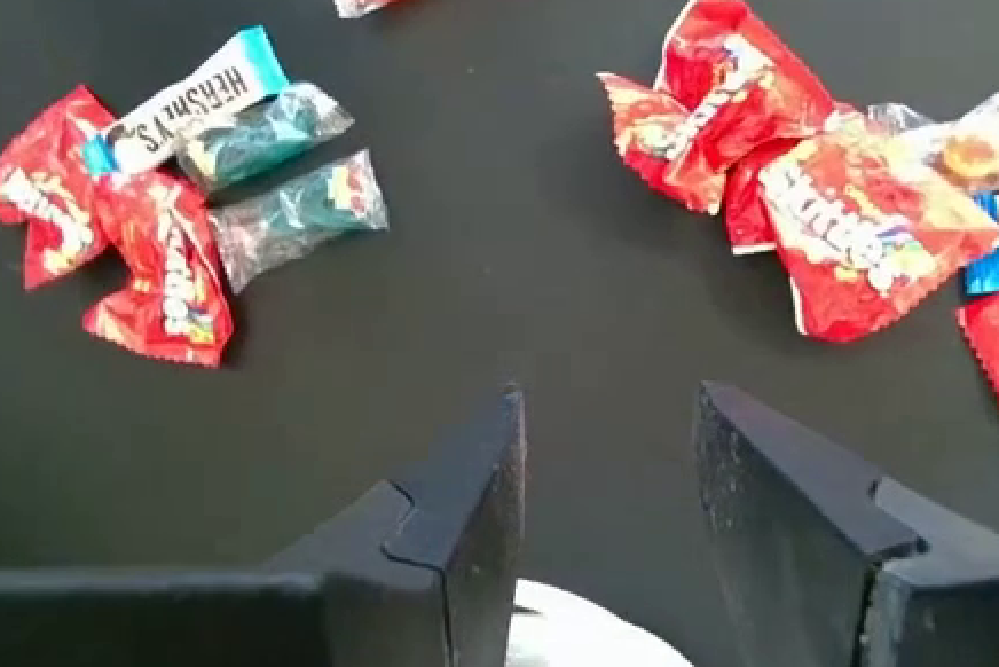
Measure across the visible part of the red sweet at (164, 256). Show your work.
Real size ≈ 7.5 cm
Opposite edges: (156, 356), (171, 176)
Size in pixels = sqrt((171 - 156)^2 + (356 - 176)^2) = 181 px
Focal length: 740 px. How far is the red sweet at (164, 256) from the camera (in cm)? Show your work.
Depth = focal length * real size / size in pixels = 740 * 7.5 / 181 = 30.7 cm
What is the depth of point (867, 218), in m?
0.245
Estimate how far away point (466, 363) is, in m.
0.285
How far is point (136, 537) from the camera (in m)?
0.304
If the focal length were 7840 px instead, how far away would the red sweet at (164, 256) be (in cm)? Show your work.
Depth = focal length * real size / size in pixels = 7840 * 7.5 / 181 = 324.9 cm
